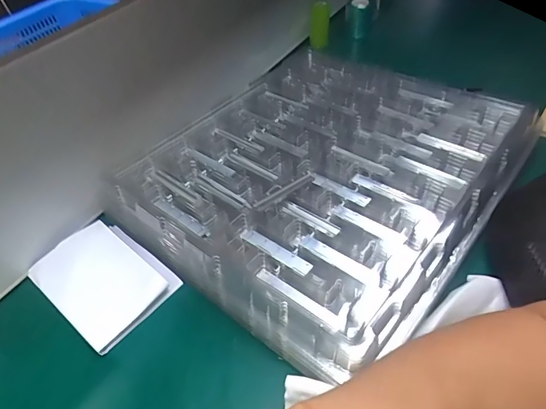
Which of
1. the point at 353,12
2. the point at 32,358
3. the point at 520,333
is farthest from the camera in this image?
the point at 353,12

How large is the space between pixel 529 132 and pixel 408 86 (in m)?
0.173

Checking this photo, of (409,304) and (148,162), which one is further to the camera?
(148,162)

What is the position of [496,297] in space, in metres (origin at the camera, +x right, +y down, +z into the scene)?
(0.218, 0.091, 0.411)

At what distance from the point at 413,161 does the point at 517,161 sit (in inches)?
4.60

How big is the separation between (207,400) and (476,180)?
36.0 cm

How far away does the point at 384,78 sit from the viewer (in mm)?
637

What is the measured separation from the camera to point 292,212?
1.521 feet

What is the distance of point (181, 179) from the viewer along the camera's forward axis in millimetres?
511

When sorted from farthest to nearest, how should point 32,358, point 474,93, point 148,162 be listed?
point 474,93 → point 148,162 → point 32,358

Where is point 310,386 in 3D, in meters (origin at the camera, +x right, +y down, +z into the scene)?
(0.030, 0.149, 0.338)

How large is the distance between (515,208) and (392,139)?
16.5cm

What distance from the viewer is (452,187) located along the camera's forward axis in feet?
1.525

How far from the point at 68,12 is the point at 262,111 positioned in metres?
0.485

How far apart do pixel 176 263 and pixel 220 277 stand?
70mm

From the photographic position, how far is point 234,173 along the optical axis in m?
0.511

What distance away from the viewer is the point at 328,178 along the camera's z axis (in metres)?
0.488

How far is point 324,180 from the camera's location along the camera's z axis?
487 mm

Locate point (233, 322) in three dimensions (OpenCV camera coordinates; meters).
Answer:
(-0.041, 0.121, 0.420)

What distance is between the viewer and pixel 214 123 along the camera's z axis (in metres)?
0.581

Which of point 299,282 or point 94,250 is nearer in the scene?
point 299,282

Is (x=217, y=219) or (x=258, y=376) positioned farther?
(x=217, y=219)

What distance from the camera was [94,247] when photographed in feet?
1.560
